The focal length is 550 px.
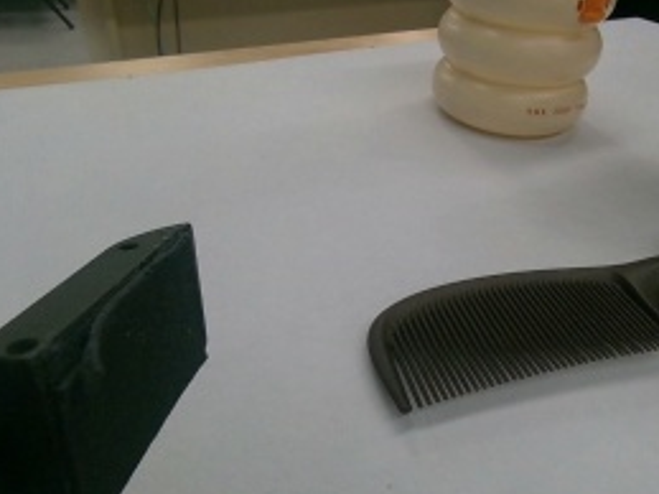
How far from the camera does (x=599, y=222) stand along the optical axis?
262 mm

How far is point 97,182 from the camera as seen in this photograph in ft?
0.94

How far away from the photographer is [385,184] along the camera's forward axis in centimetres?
29.0

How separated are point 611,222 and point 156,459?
22.6 centimetres

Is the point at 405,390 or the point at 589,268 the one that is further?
the point at 589,268

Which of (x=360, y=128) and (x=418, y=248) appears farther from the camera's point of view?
(x=360, y=128)

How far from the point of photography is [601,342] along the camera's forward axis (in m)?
0.18

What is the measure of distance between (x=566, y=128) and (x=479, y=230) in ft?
0.44

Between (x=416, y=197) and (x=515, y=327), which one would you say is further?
(x=416, y=197)

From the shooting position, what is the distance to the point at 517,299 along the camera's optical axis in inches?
7.93

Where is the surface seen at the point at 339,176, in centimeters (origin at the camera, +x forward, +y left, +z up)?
(29.6, -0.7, 3.7)

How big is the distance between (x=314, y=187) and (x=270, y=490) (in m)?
0.16

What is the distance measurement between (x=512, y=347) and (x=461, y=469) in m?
0.05

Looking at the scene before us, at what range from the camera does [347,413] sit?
17.2 centimetres

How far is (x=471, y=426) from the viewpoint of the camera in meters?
0.17

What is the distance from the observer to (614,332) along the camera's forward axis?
0.19 meters

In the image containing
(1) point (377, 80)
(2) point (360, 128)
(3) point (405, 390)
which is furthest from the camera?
(1) point (377, 80)

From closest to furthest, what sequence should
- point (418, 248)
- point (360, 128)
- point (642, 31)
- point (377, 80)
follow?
point (418, 248), point (360, 128), point (377, 80), point (642, 31)

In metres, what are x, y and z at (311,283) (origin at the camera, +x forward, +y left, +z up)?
(0.223, 0.006, -0.014)

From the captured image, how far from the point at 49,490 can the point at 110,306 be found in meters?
0.02

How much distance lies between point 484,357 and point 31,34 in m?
3.19

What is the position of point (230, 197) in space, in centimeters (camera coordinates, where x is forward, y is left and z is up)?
(27.6, 4.7, 2.4)

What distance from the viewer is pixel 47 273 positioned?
22.7 centimetres
